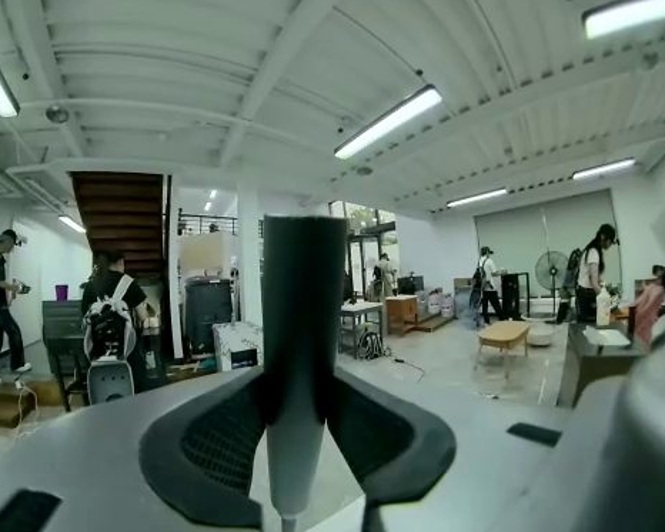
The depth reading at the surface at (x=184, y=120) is 5 feet.
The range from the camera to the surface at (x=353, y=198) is 13 feet.
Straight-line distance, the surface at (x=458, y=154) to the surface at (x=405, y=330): 11 feet.
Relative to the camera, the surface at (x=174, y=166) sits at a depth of 6 feet.
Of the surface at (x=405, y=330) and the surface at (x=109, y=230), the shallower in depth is the surface at (x=109, y=230).
